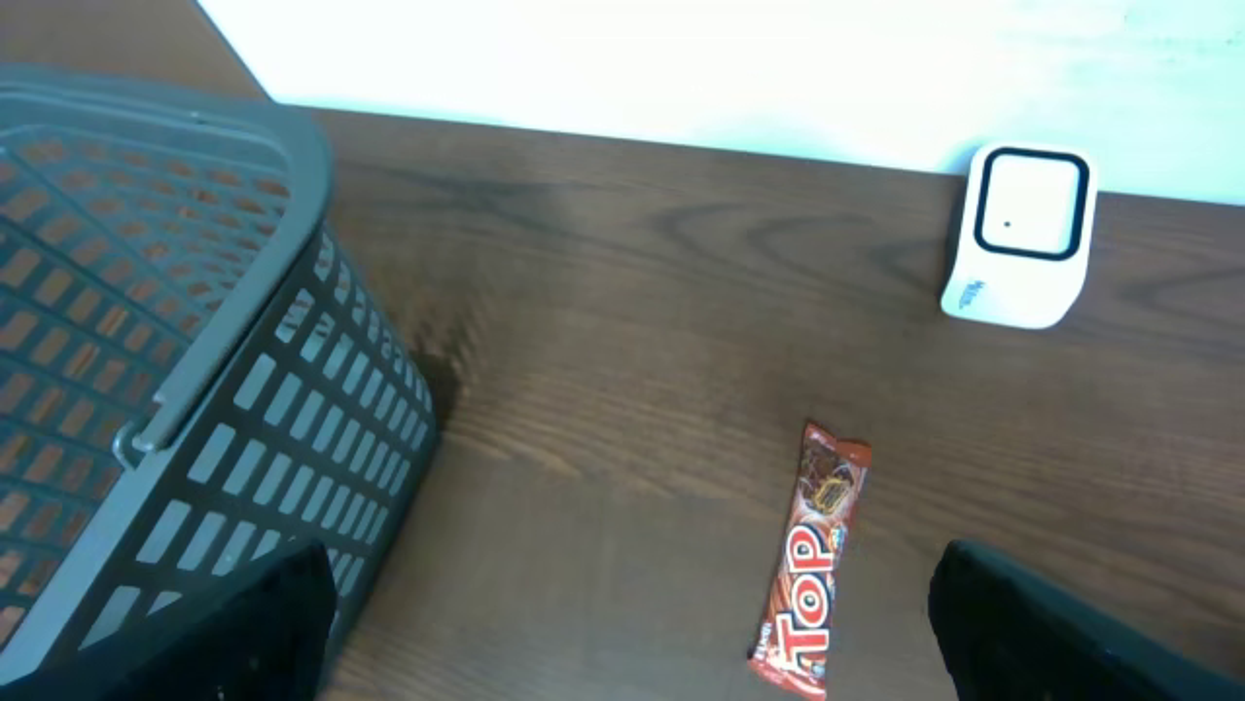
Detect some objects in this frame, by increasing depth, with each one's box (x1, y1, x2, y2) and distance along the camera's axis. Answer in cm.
1. gray plastic basket: [0, 66, 436, 683]; 24.6 cm
2. red snack bar: [749, 423, 872, 699]; 41.1 cm
3. white plastic device: [942, 144, 1097, 329]; 46.4 cm

